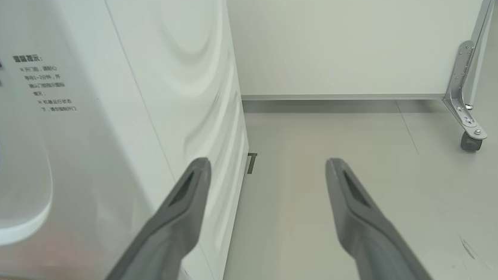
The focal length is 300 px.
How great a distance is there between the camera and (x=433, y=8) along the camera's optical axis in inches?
28.01

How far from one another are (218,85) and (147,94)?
0.265 m

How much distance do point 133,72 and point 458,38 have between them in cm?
82.1

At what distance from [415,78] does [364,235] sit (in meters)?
0.876

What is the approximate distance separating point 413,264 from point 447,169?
77.3 centimetres

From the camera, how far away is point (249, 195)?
0.714 metres

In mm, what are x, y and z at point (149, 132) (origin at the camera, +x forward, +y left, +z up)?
(286, 97, 8)

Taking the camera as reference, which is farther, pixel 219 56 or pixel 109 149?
pixel 219 56

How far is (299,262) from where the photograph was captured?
551 mm

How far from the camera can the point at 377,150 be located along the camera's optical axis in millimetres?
784

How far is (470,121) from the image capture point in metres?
0.750

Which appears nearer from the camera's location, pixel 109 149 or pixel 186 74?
pixel 109 149

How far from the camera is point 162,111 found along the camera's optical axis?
31.6 centimetres

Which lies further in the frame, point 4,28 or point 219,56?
point 219,56

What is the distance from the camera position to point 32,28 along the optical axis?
19.1 centimetres

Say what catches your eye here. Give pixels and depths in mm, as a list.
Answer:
- caster (469, 141): 719 mm
- white panel (353, 14): 744 mm

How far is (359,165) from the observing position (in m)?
0.744

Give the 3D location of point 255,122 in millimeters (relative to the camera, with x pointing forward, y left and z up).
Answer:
(967, -17, 56)
